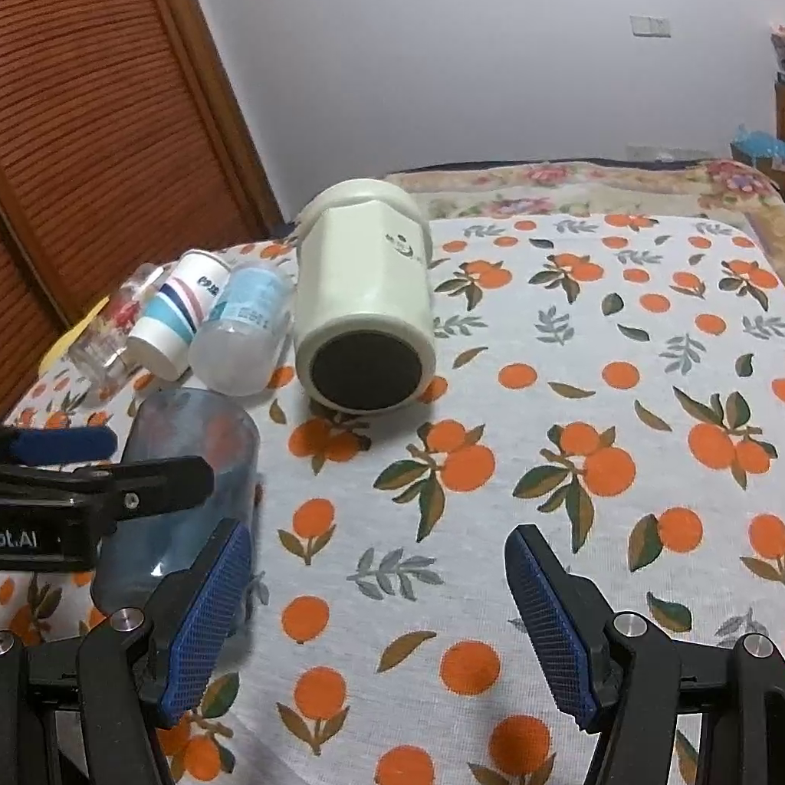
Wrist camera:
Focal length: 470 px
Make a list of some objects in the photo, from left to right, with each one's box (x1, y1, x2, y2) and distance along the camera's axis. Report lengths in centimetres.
- clear plastic cup: [66, 264, 168, 387]; 33.1 cm
- clear plastic cup: [91, 389, 259, 614]; 19.5 cm
- clear plastic bottle: [189, 262, 293, 397]; 27.1 cm

